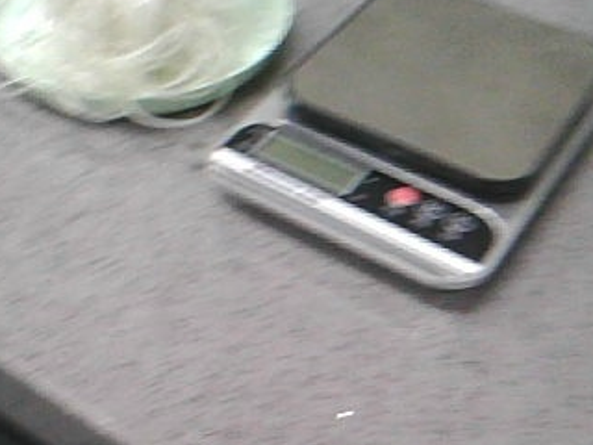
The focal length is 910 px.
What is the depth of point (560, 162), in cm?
45.4
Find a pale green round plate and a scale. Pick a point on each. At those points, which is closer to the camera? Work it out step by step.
Pale green round plate: at (6, 17), depth ≈ 54.4 cm
Scale: at (417, 139), depth ≈ 43.6 cm
Compare the depths: 43.6 < 54.4
Answer: scale
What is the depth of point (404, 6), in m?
0.516
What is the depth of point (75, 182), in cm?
45.9
